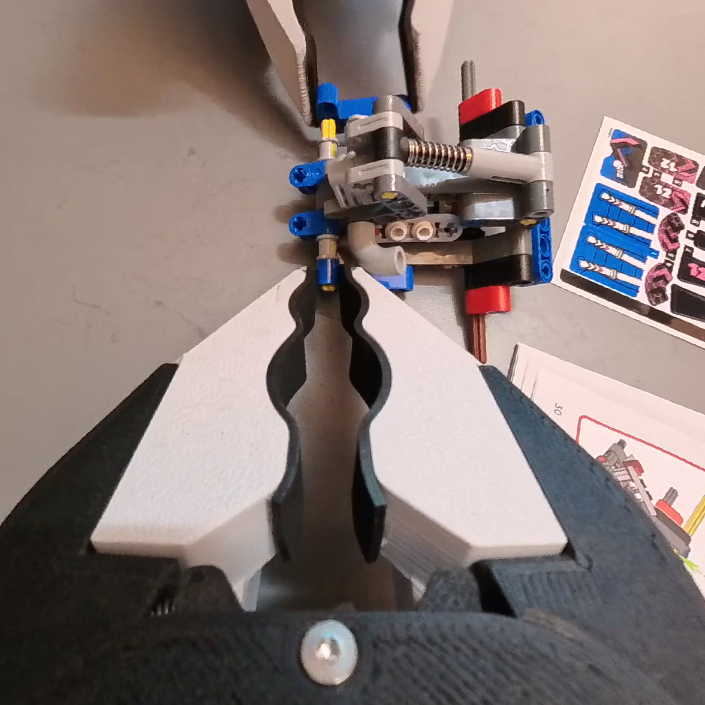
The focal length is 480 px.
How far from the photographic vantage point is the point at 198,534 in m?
0.07

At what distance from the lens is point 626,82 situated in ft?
0.64

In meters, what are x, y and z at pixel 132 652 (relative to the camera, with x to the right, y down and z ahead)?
(-0.023, 0.030, 0.051)

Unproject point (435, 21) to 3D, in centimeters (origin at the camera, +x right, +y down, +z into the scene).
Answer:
(2.6, -10.3, 14.2)

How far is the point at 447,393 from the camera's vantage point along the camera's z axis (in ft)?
0.29

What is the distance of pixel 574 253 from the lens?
175 millimetres

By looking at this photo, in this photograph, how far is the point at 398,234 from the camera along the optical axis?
0.14m

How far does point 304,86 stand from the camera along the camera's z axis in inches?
5.99

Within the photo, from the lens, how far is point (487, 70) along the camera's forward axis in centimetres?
19.1

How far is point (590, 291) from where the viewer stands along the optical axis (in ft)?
0.56

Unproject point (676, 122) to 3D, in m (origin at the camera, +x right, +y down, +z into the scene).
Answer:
(0.130, -0.094, 0.194)

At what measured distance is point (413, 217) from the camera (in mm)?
138
